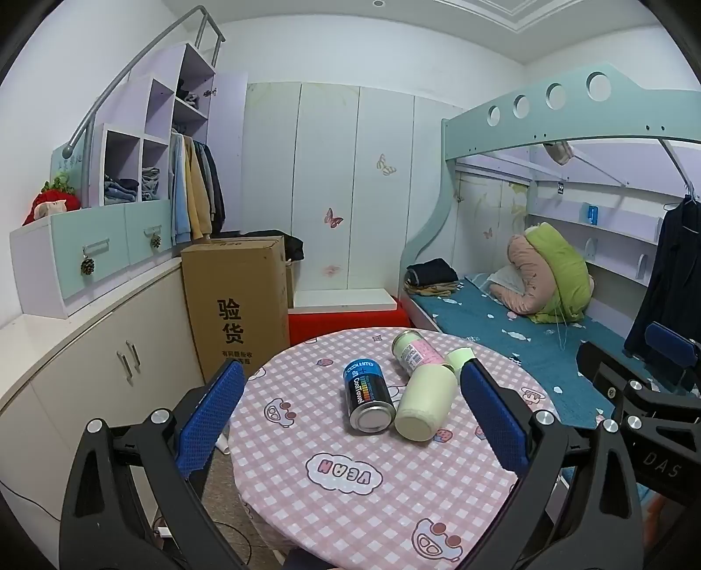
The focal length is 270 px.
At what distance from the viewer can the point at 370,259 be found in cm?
194.2

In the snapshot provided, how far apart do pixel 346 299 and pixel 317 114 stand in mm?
1287

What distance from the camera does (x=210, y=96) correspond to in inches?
51.75

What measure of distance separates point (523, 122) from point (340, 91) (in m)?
1.234

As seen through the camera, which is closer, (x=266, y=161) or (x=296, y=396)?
(x=296, y=396)

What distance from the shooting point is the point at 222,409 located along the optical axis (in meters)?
0.088

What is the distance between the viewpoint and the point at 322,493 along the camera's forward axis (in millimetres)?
256

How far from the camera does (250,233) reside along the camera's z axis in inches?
68.66

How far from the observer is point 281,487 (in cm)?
25.9

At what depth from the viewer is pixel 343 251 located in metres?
1.896

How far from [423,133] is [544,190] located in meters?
1.167

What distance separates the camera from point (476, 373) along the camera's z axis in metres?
0.095

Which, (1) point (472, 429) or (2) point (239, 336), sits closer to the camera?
(1) point (472, 429)

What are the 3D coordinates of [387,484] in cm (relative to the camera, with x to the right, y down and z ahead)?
(4.7, 25.0, 27.1)

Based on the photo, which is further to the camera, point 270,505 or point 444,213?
point 444,213

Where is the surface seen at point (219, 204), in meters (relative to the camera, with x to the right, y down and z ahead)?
(-0.806, -0.498, 1.484)

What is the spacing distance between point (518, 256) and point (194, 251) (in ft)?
6.154

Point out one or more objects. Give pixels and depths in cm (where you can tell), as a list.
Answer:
- cardboard box (237, 303): 113.6 cm
- pink-labelled can (414, 351): 47.2 cm
- round table (351, 504): 24.1 cm
- small pale green cup (459, 356): 46.6 cm
- cream cup (426, 404): 33.2 cm
- red box (346, 322)
